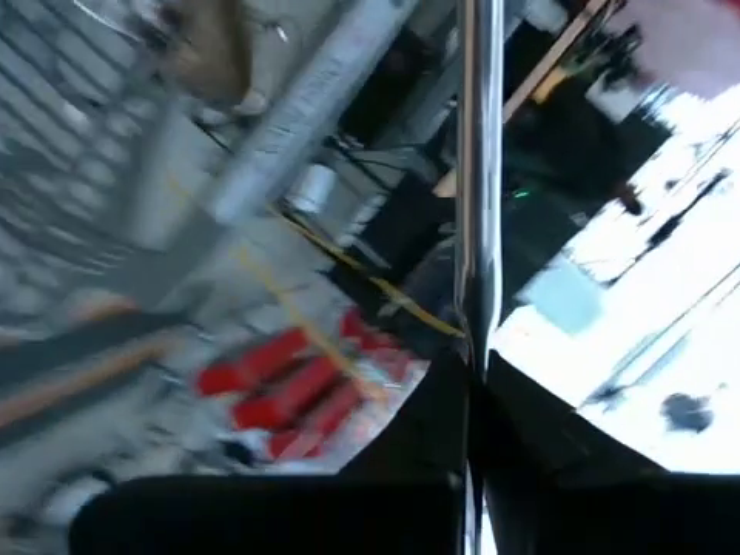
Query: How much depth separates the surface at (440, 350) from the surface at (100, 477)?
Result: 0.7 m.
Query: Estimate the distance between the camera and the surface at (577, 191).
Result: 2.9 m.
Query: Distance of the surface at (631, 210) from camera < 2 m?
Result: Nope.
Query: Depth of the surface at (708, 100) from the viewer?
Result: 2.8 m.
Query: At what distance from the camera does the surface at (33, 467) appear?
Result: 2.7 m.
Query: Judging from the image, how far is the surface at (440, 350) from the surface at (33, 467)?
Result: 2.2 m.
